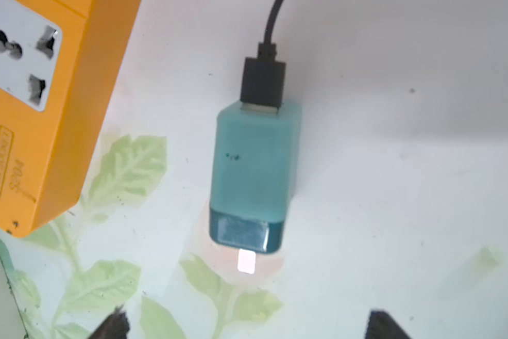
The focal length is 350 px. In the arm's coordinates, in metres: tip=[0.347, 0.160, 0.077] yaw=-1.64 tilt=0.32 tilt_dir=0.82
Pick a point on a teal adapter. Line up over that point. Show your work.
Teal adapter: at (257, 135)
Going straight down, the gripper lands at: (270, 257)
Offset right in the picture ≈ -0.006 m
Offset up in the picture ≈ 0.041 m
Picture right, in the arm's axes = (cos(yaw), sin(yaw)) = (cos(-1.64), sin(-1.64)) = (-0.069, -0.998)
Picture up, in the arm's axes = (-sin(yaw), cos(yaw)) = (0.998, -0.069)
Move = offset right × picture right + offset up × picture up = -0.006 × (-0.069, -0.998) + 0.041 × (0.998, -0.069) = (0.041, 0.003) m
Target = tip + move = (0.347, 0.160) + (0.041, 0.003) = (0.388, 0.163) m
Length of the move = √(0.041² + 0.003²) = 0.041 m
Lined up before the move (within 0.02 m)? 0.041 ≥ 0.02, so no
